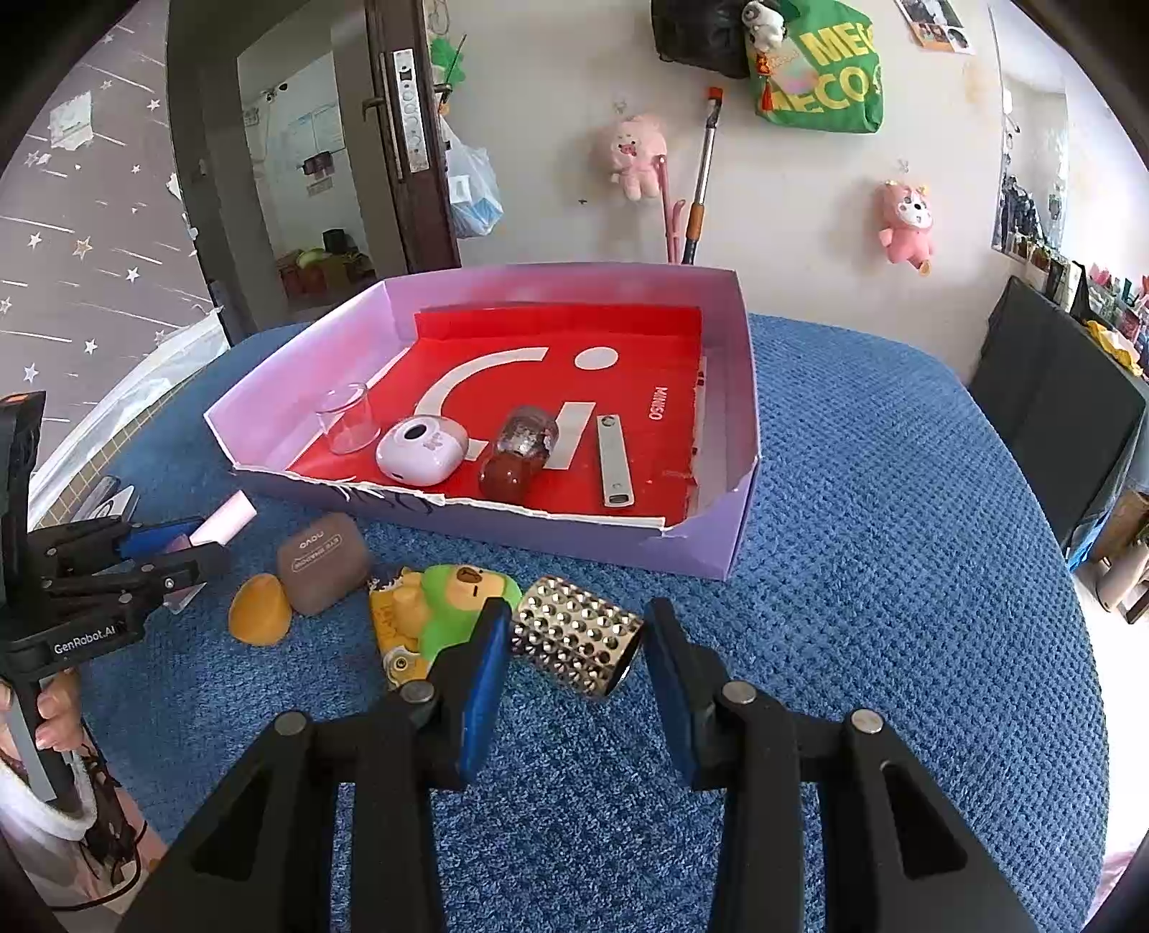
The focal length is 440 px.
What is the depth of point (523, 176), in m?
0.997
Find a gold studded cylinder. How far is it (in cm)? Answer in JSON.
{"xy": [568, 629], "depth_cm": 10.4}
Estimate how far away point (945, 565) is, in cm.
16.1
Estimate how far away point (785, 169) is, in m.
0.769
